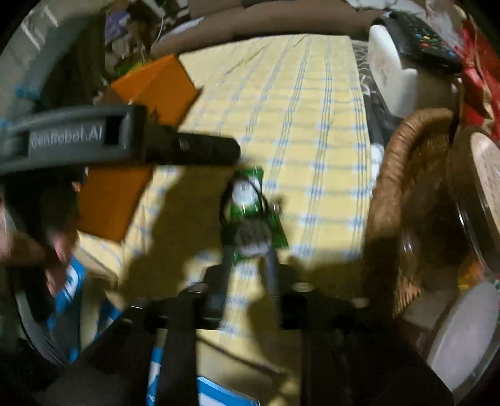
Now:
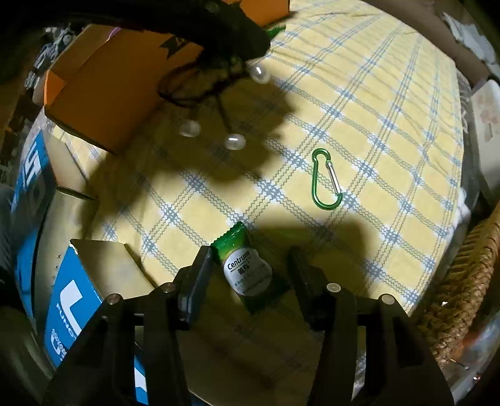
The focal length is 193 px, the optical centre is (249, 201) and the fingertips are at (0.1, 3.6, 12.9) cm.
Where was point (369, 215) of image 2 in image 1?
[286, 215]
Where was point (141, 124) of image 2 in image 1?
[131, 217]
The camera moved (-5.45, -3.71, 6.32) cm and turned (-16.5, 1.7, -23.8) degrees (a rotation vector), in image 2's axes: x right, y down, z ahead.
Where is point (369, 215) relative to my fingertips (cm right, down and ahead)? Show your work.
Same point in image 1: (286, 215)
Lens distortion: too large to triangulate
Depth: about 11.7 cm
Right of the camera: about 8.4 cm
Down from the camera: about 1.0 cm
Offset = (right, down, depth) - fingertips = (8.4, 1.0, 11.7) - (0.1, 3.6, 12.9) = (8.3, -2.6, -1.2) cm
Between the fingers? no
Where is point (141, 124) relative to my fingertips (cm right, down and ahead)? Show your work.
Same point in image 1: (131, 217)
Lens distortion: too large to triangulate
Depth: about 15.6 cm
Right of the camera: about -10.5 cm
Down from the camera: about -7.5 cm
Offset = (right, down, depth) - fingertips = (-10.5, -7.5, 15.6) - (0.1, 3.6, 12.9) = (-10.6, -11.1, 2.7) cm
Between the fingers? no
